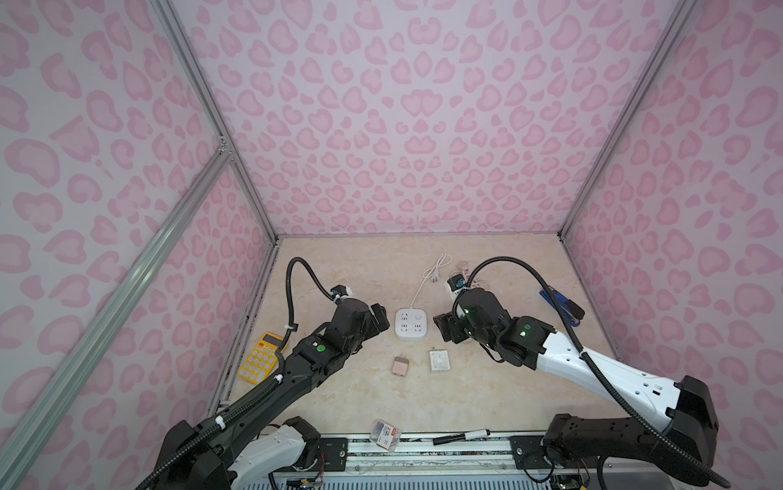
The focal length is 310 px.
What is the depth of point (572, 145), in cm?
97.9
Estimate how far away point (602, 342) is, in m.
0.937
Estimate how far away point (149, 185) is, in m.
0.688
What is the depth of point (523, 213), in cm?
119.9
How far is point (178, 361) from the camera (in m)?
0.771
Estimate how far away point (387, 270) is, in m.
1.124
